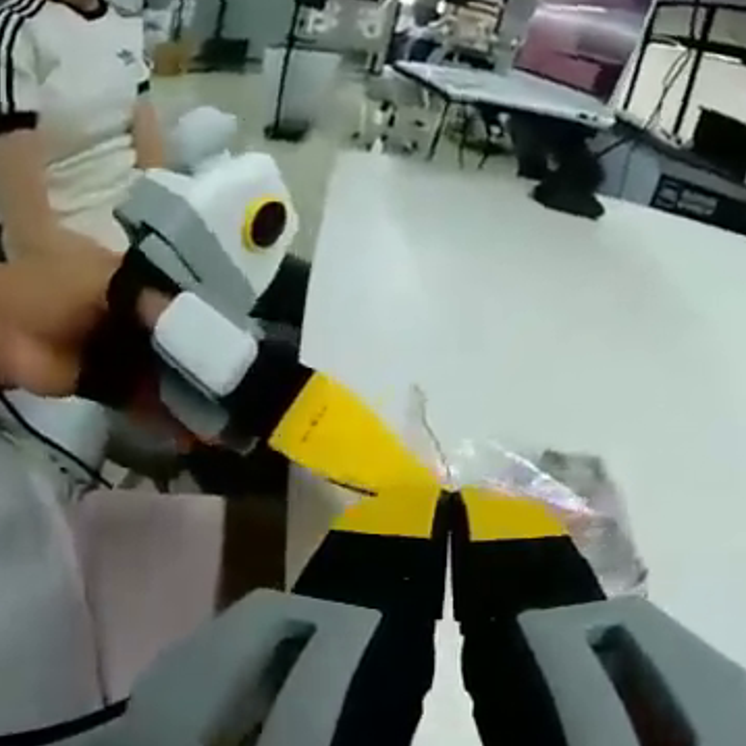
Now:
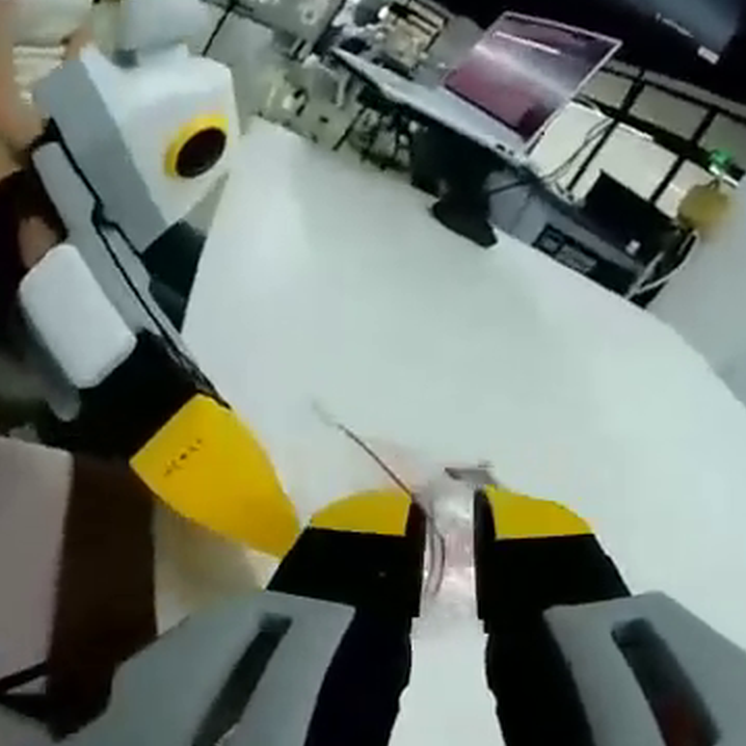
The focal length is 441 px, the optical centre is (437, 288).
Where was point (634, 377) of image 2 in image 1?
out of view
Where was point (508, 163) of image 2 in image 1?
[597, 128]
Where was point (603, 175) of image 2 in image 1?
[704, 110]
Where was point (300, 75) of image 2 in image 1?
[381, 88]
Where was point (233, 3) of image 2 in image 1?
[292, 39]
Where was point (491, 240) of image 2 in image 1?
[598, 210]
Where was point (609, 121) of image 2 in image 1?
[693, 53]
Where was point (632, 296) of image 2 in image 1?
out of view
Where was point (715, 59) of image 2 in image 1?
out of view
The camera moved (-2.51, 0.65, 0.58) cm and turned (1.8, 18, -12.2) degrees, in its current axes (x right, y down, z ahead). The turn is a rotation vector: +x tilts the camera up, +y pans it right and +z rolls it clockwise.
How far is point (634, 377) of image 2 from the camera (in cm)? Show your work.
Match in image 1: out of view, so can't triangulate
Estimated depth ~ 51.2 cm
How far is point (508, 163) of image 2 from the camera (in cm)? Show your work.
Match in image 1: (597, 128)
Lens distortion: too large to triangulate
Estimated depth ~ 63.0 cm
